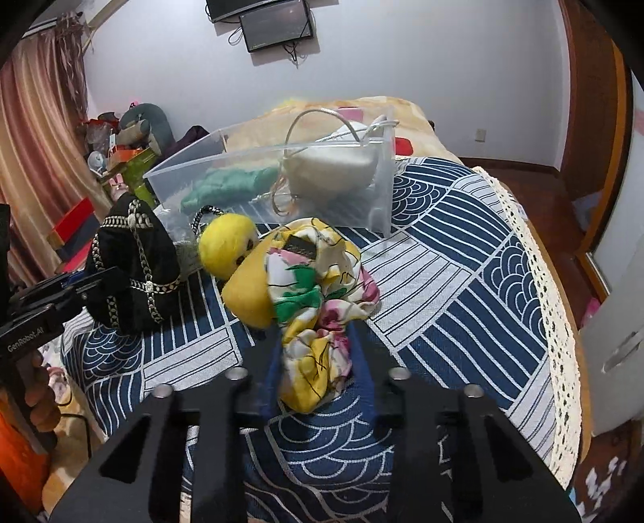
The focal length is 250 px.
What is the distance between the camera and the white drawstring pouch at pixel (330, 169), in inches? 6.4
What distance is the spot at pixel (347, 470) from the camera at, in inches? 3.0
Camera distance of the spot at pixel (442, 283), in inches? 5.6
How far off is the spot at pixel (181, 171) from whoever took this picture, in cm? 19.8
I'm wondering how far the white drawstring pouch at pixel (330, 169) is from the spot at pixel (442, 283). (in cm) 10.6
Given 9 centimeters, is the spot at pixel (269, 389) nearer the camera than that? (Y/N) Y.
